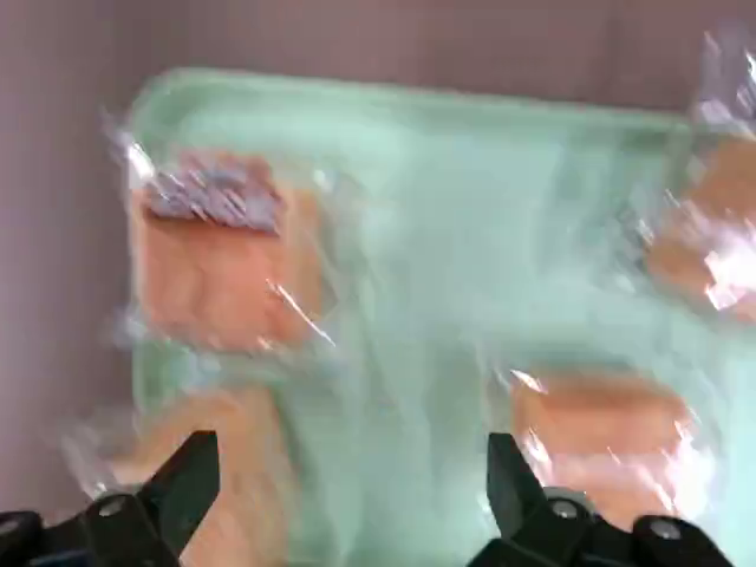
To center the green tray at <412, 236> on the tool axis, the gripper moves 23 mm right and 67 mm up.
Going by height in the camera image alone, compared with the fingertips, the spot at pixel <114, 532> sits lower.
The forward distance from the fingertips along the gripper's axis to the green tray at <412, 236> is 87 mm.
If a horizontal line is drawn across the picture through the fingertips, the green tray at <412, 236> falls above it.
